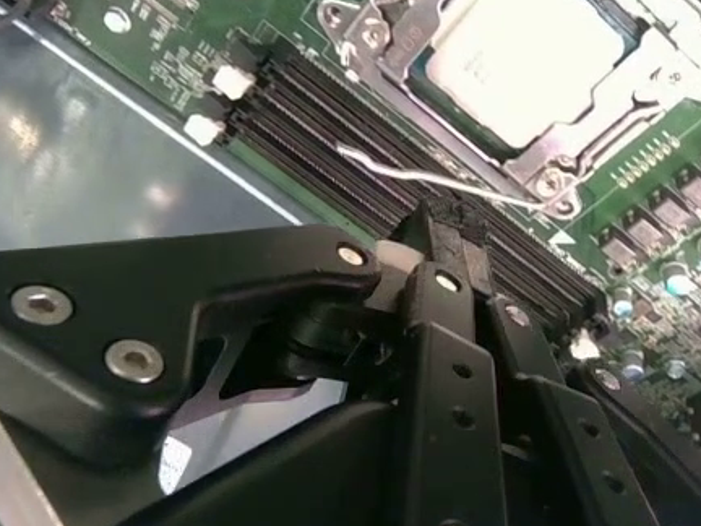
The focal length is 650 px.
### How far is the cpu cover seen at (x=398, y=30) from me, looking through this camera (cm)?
17.8 centimetres

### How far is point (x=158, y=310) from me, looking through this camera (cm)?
8.0 centimetres

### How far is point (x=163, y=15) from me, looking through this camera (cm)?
20.1 centimetres

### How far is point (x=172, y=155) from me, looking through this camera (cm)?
21.3 centimetres

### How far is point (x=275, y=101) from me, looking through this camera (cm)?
20.5 centimetres

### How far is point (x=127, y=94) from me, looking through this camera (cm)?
21.5 centimetres

